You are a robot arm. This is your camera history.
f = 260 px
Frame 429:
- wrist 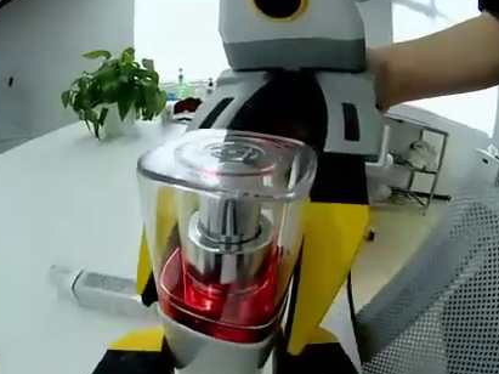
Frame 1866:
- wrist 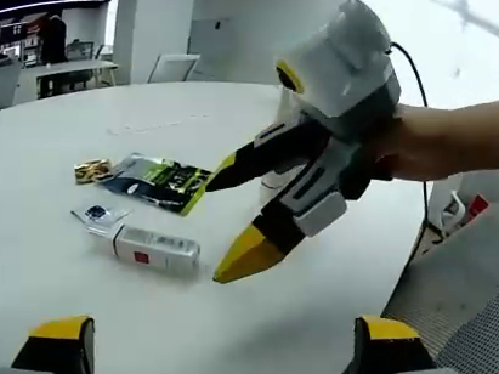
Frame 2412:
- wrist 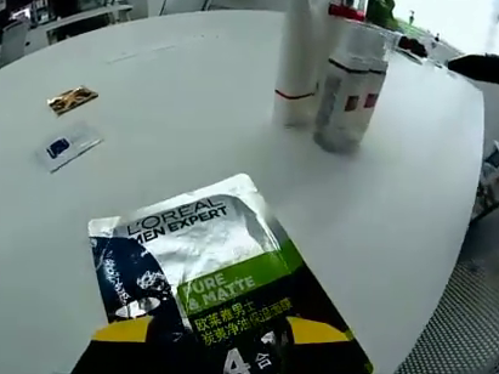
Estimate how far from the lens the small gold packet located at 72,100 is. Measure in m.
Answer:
About 0.28 m.
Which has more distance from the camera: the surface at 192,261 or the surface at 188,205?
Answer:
The surface at 188,205.
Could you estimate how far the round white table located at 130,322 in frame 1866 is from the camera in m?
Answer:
About 0.18 m.
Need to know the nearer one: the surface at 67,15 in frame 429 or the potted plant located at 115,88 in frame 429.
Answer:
The potted plant located at 115,88 in frame 429.
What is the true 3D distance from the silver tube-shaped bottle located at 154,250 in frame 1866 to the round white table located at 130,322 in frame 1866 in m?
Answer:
About 0.07 m.
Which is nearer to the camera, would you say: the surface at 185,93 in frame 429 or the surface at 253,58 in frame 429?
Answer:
The surface at 253,58 in frame 429.
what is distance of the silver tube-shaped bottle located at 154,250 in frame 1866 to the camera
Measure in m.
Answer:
About 0.22 m.
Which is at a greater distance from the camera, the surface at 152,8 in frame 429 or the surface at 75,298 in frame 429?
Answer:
The surface at 152,8 in frame 429.
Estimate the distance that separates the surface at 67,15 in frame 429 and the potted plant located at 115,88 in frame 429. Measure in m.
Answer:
About 2.38 m.
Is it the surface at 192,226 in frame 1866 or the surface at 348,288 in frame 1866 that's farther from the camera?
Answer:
The surface at 192,226 in frame 1866.
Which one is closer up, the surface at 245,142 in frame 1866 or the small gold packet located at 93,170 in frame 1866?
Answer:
The small gold packet located at 93,170 in frame 1866.
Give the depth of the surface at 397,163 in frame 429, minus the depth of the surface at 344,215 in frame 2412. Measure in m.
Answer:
1.89 m.
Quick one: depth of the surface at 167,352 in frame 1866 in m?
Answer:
About 0.17 m.
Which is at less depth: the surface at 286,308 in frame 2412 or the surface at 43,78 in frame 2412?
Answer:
The surface at 286,308 in frame 2412.
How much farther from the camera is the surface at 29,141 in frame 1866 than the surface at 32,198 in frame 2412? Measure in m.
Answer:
0.26 m.
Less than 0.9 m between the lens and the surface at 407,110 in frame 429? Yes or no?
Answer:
No.
